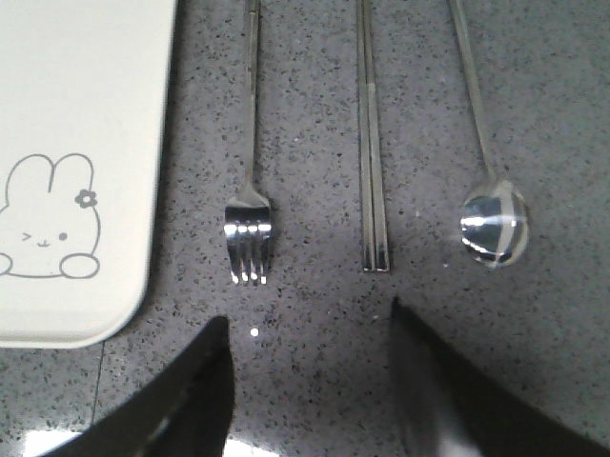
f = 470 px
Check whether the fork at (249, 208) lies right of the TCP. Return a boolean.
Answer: False
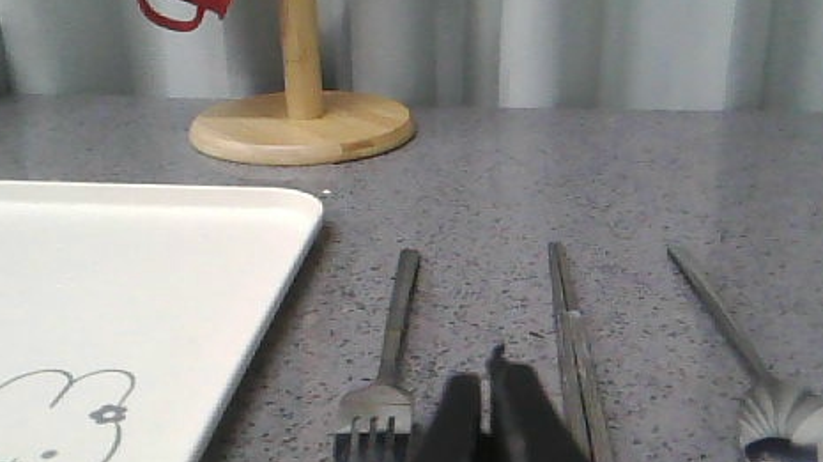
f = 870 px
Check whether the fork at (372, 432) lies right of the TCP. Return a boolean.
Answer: False
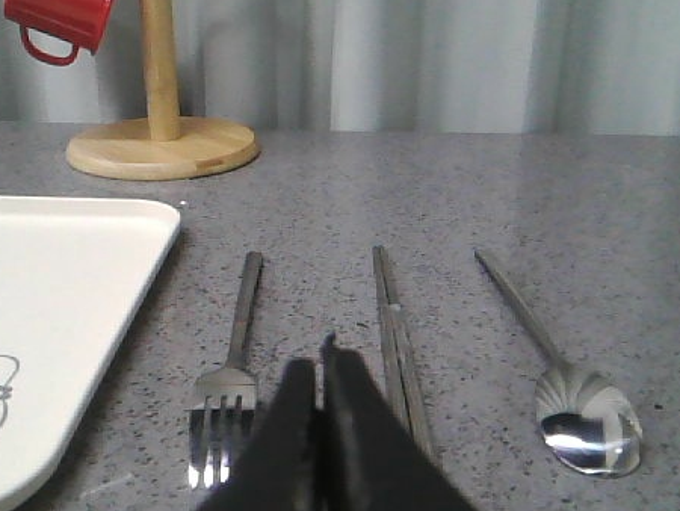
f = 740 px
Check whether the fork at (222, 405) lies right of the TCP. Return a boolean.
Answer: False
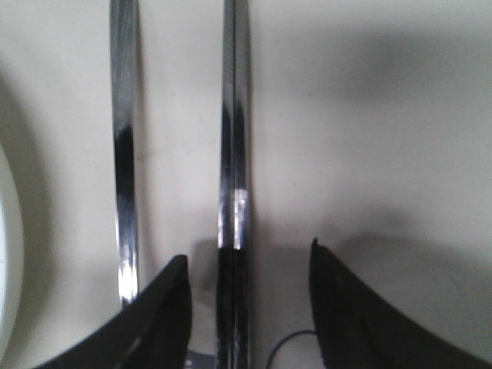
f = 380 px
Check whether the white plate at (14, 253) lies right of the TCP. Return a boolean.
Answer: False
